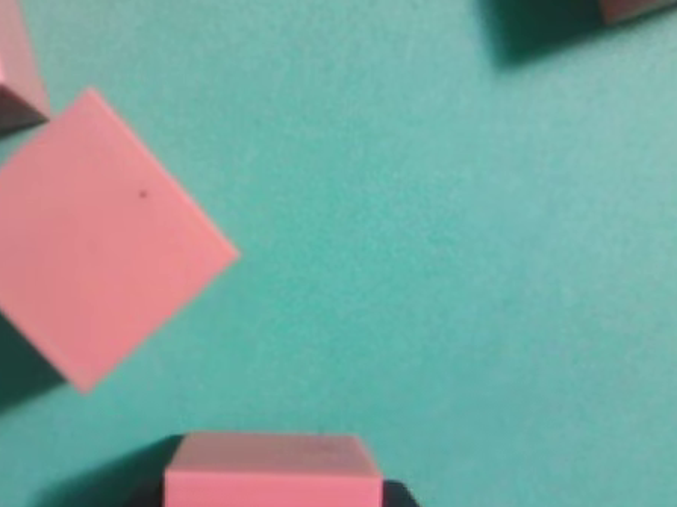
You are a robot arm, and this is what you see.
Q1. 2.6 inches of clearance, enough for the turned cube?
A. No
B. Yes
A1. B.

